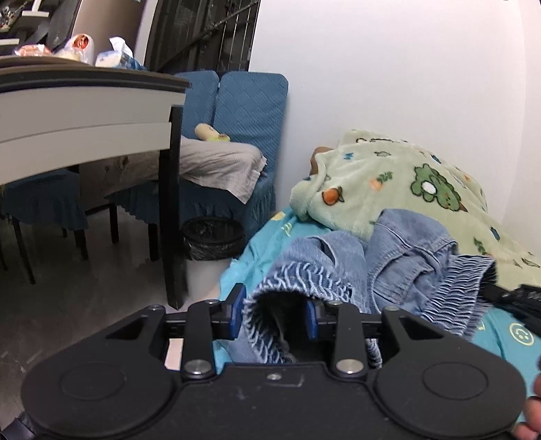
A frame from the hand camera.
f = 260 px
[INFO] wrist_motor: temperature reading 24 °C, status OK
Give the depth of the spot at <144, 60> relative to the camera. Measure in centimetres.
The depth is 144.9 cm.
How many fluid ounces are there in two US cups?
There are 16 US fluid ounces in two US cups.
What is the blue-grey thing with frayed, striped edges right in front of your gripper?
It looks like a crumpled piece of denim clothing.
Work out how far the green cartoon-print fleece blanket located at <407, 180> is from the camera's viewpoint. Measure in centimetres.
It's 63.2 cm away.
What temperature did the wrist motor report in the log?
The wrist motor reported 24 °C.
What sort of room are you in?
A room with a bed and a dining table
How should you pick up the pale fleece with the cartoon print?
Pinch a loose fold of it gently and lift slowly so that it doesn't drag other things along.
Compared with the turquoise bed sheet located at <268, 242>, is the spot at <248, 401> farther from the camera? Reply YES or NO.
NO.
what depth is the spot at <222, 270> at
Measure in centimetres.
About 84.0 cm from the camera.
